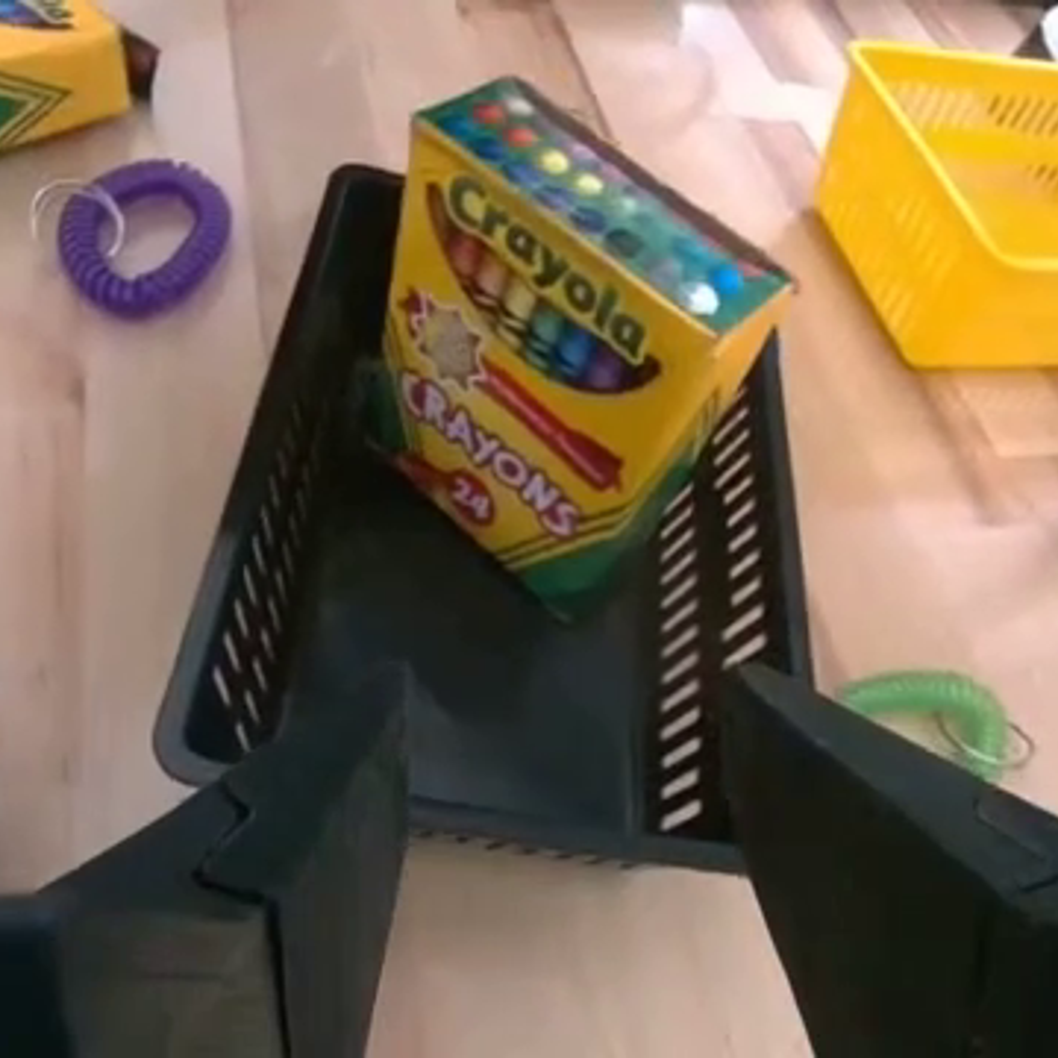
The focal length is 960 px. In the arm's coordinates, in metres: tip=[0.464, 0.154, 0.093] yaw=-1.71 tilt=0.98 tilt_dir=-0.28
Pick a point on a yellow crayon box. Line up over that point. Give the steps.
Yellow crayon box: at (562, 327)
Spot straight below the gripper: (482, 847)
Offset right in the picture ≈ 0.007 m
Offset up in the picture ≈ 0.086 m
Picture right, in the arm's axes = (cos(yaw), sin(yaw)) = (cos(-1.71), sin(-1.71)) = (-0.139, -0.990)
Picture up, in the arm's axes = (-sin(yaw), cos(yaw)) = (0.990, -0.139)
Move = offset right × picture right + offset up × picture up = 0.007 × (-0.139, -0.990) + 0.086 × (0.990, -0.139) = (0.084, -0.019) m
Goal = tip + move = (0.464, 0.154) + (0.084, -0.019) = (0.548, 0.135) m
Length of the move = √(0.084² + (-0.019)²) = 0.086 m
Lined up to begin with (within 0.02 m)? 0.086 ≥ 0.02, so no
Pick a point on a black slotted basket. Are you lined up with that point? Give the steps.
Black slotted basket: at (254, 559)
Spot straight below the gripper: (482, 847)
Offset right in the picture ≈ -0.044 m
Offset up in the picture ≈ 0.050 m
Picture right, in the arm's axes = (cos(yaw), sin(yaw)) = (cos(-1.71), sin(-1.71)) = (-0.139, -0.990)
Picture up, in the arm's axes = (-sin(yaw), cos(yaw)) = (0.990, -0.139)
Move = offset right × picture right + offset up × picture up = -0.044 × (-0.139, -0.990) + 0.050 × (0.990, -0.139) = (0.056, 0.037) m
Goal = tip + move = (0.464, 0.154) + (0.056, 0.037) = (0.520, 0.191) m
Length of the move = √(0.056² + 0.037²) = 0.067 m
Lined up (within 0.02 m)? 0.067 ≥ 0.02, so no
